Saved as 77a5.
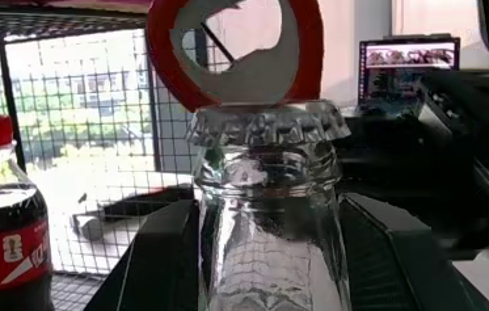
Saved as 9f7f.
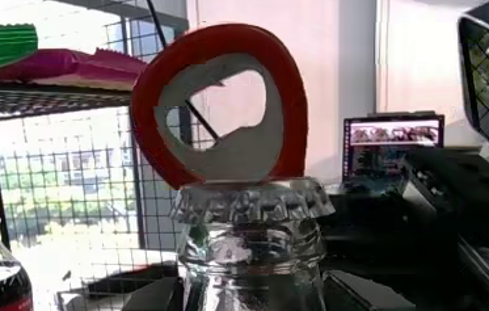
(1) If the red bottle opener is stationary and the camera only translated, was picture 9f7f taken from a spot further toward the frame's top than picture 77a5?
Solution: Yes.
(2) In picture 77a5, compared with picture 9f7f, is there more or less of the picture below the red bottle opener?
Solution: More.
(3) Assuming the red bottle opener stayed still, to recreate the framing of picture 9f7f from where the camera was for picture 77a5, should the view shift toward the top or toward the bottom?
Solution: Toward the top.
